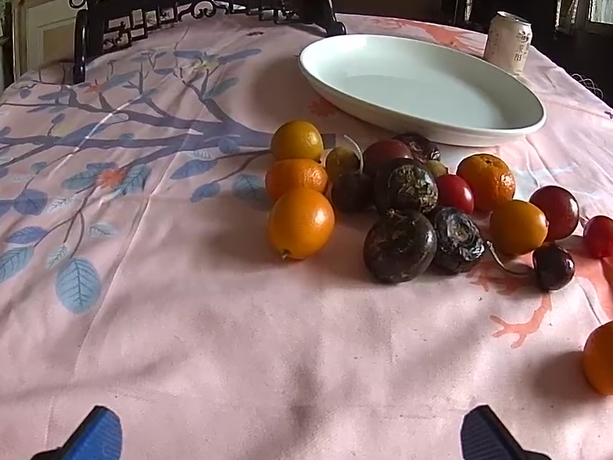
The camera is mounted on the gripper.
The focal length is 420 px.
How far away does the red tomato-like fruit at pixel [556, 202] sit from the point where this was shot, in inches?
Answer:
9.4 inches
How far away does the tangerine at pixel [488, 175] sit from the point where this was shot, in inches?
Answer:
10.0 inches
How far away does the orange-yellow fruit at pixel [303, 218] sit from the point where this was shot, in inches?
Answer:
8.7 inches
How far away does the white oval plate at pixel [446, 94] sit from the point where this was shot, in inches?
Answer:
15.8 inches
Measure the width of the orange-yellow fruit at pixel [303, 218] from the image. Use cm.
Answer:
3.6 centimeters
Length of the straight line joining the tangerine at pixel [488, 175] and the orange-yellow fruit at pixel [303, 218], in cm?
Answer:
13.7 centimeters
